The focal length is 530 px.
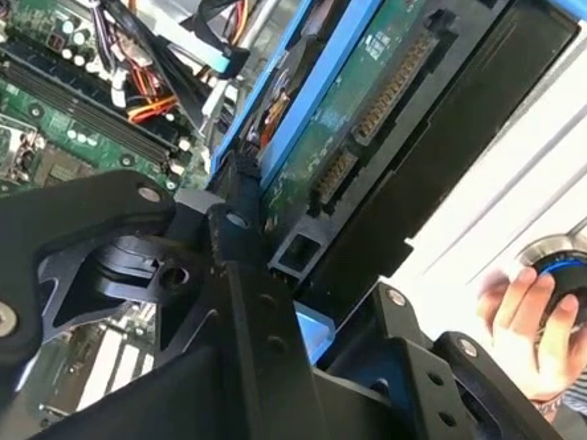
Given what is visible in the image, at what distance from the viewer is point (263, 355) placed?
7.6 centimetres

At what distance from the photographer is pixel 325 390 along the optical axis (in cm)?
8.5

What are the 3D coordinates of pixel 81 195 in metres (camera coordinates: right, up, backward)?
(-0.039, 0.005, -0.095)

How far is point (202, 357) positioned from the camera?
0.258ft

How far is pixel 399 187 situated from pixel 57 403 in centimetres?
37.7

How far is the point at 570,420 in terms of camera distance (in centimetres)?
91.3

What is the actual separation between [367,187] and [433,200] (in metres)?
0.015

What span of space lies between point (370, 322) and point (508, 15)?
6.5 cm

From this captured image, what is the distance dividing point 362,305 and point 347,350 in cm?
1.1

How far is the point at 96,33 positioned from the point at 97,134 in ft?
0.337

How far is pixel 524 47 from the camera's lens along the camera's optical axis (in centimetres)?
10.2

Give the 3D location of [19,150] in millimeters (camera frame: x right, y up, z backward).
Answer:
(-208, 53, -384)

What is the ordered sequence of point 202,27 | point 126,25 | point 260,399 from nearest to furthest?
point 260,399, point 202,27, point 126,25

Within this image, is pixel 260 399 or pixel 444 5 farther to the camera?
pixel 444 5

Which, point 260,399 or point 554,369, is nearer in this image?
point 260,399

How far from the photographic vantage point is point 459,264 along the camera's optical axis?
484 millimetres

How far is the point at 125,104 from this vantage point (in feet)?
1.038

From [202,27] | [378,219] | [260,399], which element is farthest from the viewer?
[202,27]

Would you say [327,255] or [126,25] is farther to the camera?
[126,25]

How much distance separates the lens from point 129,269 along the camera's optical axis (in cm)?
10.7

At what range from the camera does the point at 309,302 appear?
0.421 ft

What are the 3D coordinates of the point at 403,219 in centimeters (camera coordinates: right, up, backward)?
(2.4, 0.0, -11.9)

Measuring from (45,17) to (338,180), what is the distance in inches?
12.43
